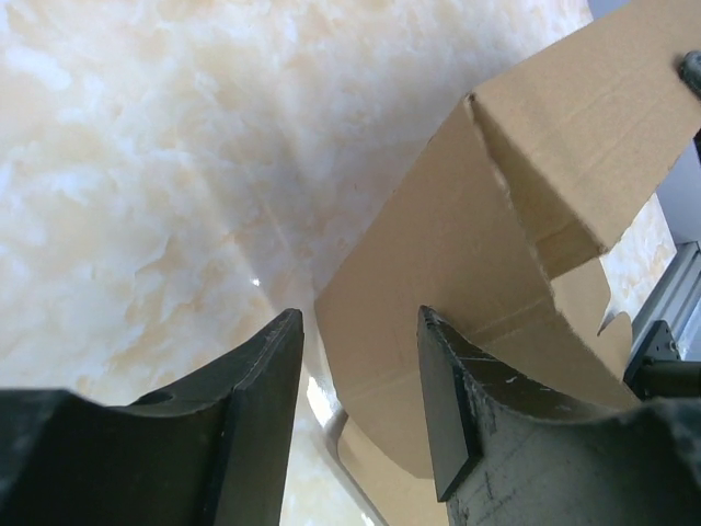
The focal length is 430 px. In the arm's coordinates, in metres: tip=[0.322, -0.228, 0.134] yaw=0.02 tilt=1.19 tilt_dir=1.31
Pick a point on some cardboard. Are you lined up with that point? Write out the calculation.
Cardboard: at (543, 164)
Going straight down, the gripper lands at: (244, 336)
Offset right in the image ~ 0.022 m
Offset up in the image ~ 0.039 m
Image right, in the arm's axes = (cos(yaw), sin(yaw)) = (cos(0.02), sin(0.02)) = (1.000, 0.020)
Image up, in the arm's axes = (-sin(yaw), cos(yaw)) = (-0.020, 1.000)
Move = offset right * image right + offset up * image up = 0.022 * (1.000, 0.020) + 0.039 * (-0.020, 1.000) = (0.021, 0.039) m
Target = tip + move = (0.322, -0.228) + (0.021, 0.039) = (0.343, -0.189) m
Distance to move = sqrt(0.021**2 + 0.039**2) = 0.044 m
Lined up (within 0.02 m)? 0.044 >= 0.02, so no
